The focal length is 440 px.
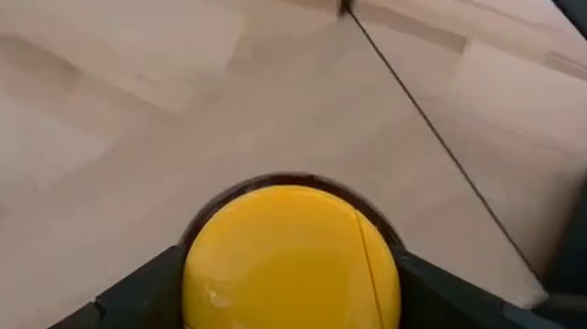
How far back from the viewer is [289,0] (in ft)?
1.120

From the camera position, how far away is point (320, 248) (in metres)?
0.091

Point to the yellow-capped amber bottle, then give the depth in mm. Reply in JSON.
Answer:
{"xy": [290, 296], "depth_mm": 87}

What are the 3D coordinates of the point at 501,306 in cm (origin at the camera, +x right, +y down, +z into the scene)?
(3.4, 2.4, 7.5)

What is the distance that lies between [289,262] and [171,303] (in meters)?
0.025

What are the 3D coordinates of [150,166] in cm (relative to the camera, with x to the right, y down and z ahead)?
(-8.9, 0.1, 26.6)

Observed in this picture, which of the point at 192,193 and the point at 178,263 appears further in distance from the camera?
the point at 192,193

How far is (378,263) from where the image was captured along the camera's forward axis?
9.2 cm

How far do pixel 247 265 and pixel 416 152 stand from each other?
0.625 ft

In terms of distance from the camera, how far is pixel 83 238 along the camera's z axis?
0.839 ft

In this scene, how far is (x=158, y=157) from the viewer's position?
0.267 metres

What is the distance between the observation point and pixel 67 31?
0.345 meters

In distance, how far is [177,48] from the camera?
336 mm

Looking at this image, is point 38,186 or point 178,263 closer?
point 178,263

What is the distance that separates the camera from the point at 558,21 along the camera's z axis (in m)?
0.327

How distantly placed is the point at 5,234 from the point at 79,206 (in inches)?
2.03

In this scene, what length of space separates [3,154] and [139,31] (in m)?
0.144

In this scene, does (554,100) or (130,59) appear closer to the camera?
(554,100)
